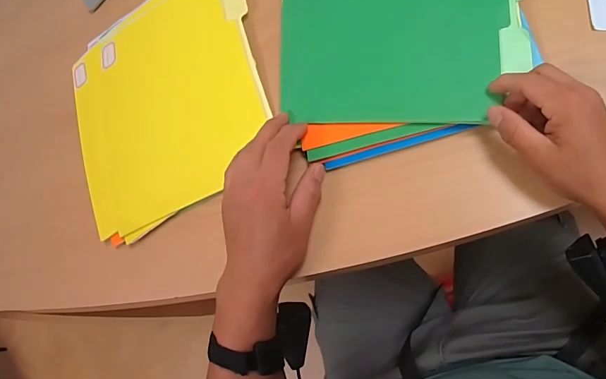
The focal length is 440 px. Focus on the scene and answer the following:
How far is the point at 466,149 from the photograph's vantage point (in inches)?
14.74

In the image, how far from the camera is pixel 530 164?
312mm

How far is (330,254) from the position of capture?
40.7 cm

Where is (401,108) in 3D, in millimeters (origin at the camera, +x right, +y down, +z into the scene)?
(92, -75, 395)

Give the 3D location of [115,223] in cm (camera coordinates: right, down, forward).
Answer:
(-23.0, 4.8, 49.5)

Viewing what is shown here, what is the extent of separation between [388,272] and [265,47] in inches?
15.48

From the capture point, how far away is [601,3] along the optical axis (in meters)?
0.344

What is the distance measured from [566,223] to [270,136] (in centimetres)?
41.5

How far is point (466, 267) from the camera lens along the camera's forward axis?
1.983ft

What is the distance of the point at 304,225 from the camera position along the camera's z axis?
396 millimetres

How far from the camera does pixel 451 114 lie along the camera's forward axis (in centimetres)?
37.6

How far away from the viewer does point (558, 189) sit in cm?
30.1

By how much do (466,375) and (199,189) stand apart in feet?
1.118

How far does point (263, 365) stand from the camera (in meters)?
0.388

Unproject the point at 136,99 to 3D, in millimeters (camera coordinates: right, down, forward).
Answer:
(-215, -104, 515)
